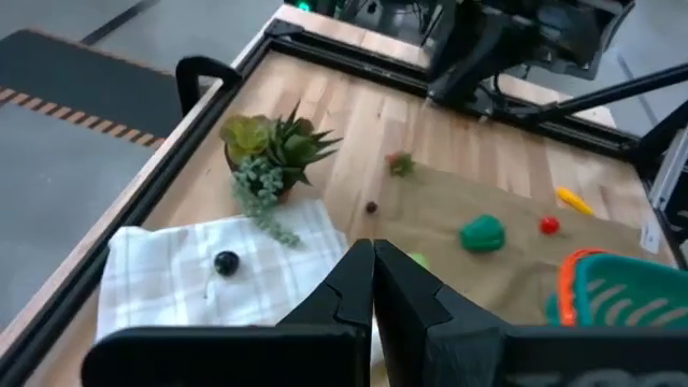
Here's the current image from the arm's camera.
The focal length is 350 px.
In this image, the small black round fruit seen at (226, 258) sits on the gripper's left.
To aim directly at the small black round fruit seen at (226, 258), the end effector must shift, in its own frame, down.
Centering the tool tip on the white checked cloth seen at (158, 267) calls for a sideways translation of 7.7 inches to the left.
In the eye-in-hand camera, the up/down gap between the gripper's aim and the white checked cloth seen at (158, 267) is 5.0 inches down.
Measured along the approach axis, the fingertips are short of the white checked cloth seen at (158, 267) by 7.9 inches.
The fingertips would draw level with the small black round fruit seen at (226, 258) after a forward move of 8.2 inches.
